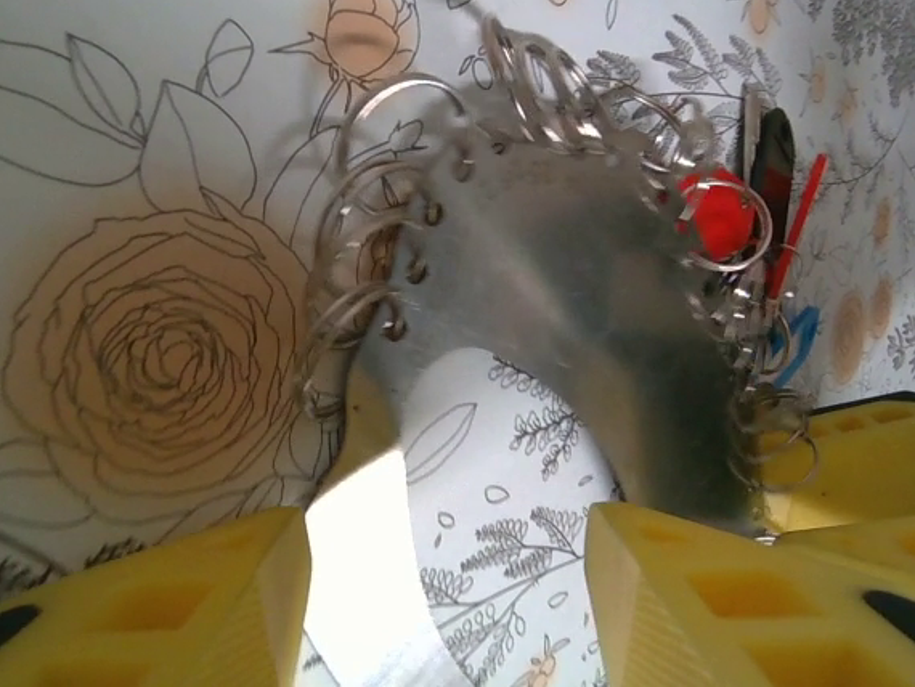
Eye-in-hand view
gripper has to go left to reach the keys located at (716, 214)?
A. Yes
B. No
B. No
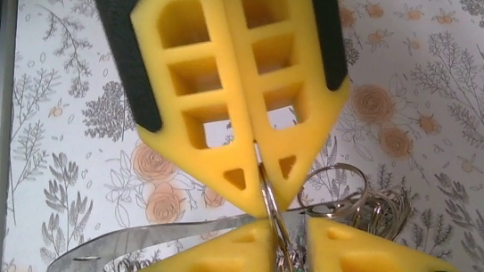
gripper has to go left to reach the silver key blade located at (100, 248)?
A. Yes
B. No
A. Yes
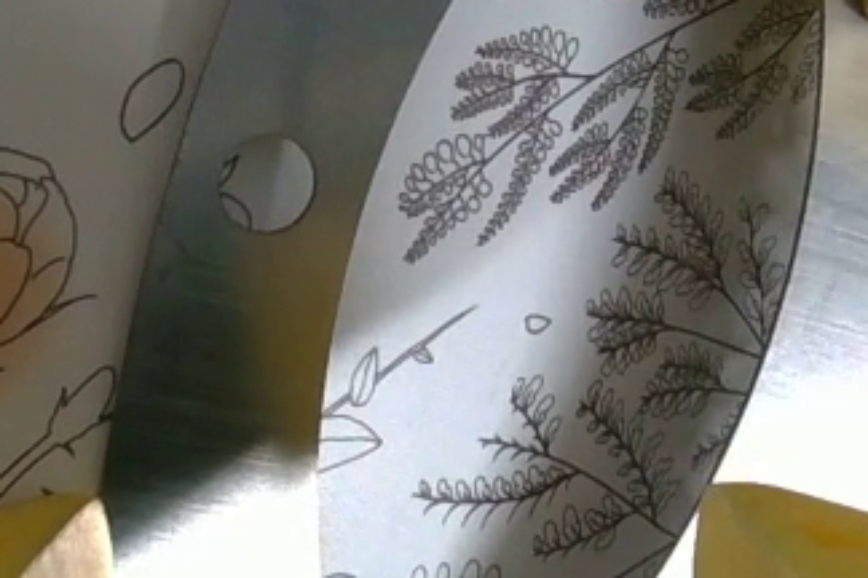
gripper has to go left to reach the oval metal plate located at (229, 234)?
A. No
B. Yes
B. Yes
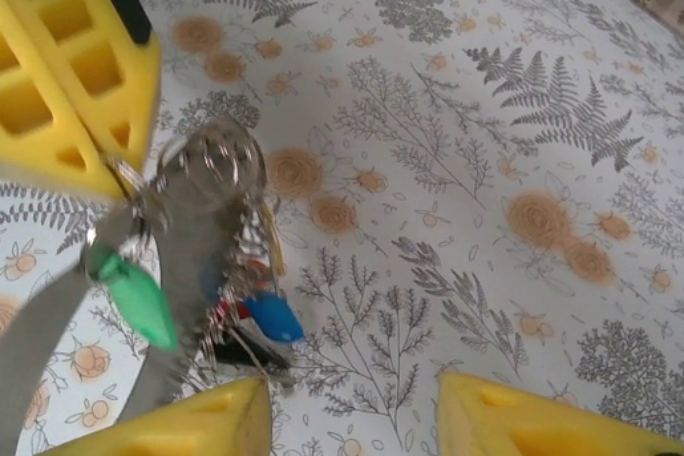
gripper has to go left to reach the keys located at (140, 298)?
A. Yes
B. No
A. Yes
